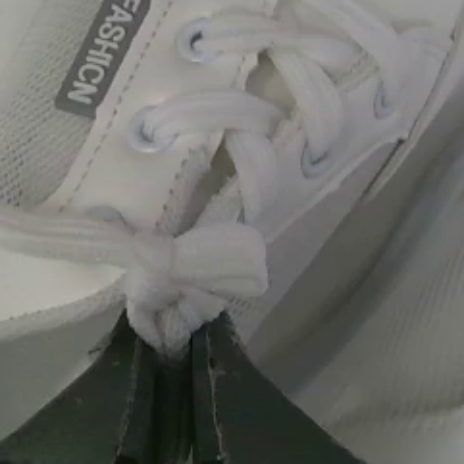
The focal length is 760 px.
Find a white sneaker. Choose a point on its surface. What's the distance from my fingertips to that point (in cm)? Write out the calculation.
Where the fingertips would meet: pixel (177, 320), depth ≈ 14.9 cm
White sneaker: pixel (266, 20), depth ≈ 13.8 cm
Ahead = object depth - fingertip depth = 13.8 - 14.9 = -1.1 cm
Right of the fingertips ≈ 1.7 cm
Down from the fingertips ≈ -5.6 cm
Total distance = √(ahead² + right² + down²) = √((-1.1)² + 1.7² + (-5.6)²) = 6.0 cm
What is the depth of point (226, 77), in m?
0.136
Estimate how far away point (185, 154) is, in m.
0.131
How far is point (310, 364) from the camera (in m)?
0.172
